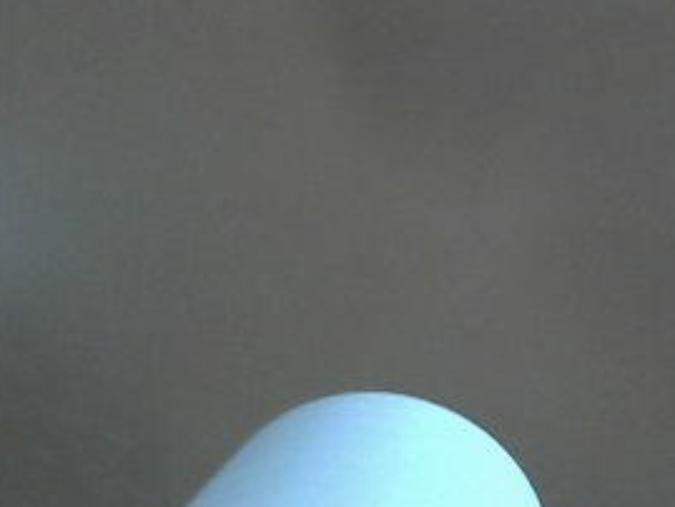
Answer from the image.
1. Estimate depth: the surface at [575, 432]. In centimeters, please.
Looks like 32.8 centimeters.
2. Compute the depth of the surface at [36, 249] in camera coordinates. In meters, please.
I'd estimate 0.395 meters.
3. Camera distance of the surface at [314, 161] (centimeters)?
34.2 centimeters from the camera.
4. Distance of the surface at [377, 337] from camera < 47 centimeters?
Yes.
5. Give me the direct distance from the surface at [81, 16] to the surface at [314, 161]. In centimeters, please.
Around 8.9 centimeters.
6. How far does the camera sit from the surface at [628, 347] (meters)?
Roughly 0.314 meters from the viewpoint.
